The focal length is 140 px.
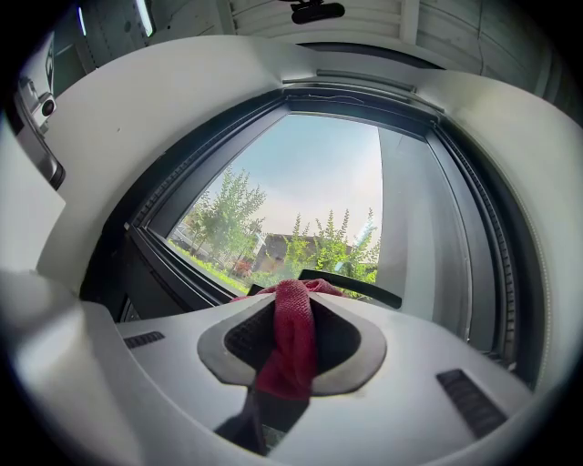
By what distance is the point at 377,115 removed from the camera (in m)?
0.42

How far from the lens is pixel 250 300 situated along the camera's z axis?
0.09 meters

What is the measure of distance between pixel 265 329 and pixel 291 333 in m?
0.02

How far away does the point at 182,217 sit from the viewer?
0.921 feet

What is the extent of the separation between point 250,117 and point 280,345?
1.773 ft

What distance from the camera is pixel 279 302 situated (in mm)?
86

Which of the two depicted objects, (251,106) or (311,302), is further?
(251,106)

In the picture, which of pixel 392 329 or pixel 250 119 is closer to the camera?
pixel 392 329

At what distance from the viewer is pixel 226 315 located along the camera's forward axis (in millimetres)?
63

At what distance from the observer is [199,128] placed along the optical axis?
0.27m

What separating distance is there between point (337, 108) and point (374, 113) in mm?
159

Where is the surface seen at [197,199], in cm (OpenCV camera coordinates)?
(-25.1, -7.7, 30.9)

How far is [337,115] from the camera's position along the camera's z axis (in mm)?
509

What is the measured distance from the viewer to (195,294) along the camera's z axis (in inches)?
4.45

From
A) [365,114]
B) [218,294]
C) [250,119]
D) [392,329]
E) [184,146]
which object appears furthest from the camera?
[365,114]

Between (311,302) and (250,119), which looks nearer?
(311,302)

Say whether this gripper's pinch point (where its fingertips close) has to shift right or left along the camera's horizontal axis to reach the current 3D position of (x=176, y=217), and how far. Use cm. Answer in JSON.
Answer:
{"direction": "left", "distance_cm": 26.7}

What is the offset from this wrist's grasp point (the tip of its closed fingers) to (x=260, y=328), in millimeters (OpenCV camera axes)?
(-13, 6, -36)

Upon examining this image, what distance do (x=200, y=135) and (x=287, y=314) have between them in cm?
42.9

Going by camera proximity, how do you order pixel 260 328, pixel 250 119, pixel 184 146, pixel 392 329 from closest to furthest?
pixel 392 329 < pixel 260 328 < pixel 184 146 < pixel 250 119

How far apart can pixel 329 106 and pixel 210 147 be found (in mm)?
522

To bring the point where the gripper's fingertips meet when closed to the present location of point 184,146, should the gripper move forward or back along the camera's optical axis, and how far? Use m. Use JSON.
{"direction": "forward", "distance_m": 0.142}

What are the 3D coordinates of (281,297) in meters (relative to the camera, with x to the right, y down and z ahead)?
(-0.009, 0.048, 0.090)

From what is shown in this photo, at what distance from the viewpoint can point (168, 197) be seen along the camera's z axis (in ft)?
0.75

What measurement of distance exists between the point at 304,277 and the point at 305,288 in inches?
2.22

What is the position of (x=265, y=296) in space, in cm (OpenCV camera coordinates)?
(-2.1, 5.0, 9.5)

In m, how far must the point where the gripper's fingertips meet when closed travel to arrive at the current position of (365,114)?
0.70
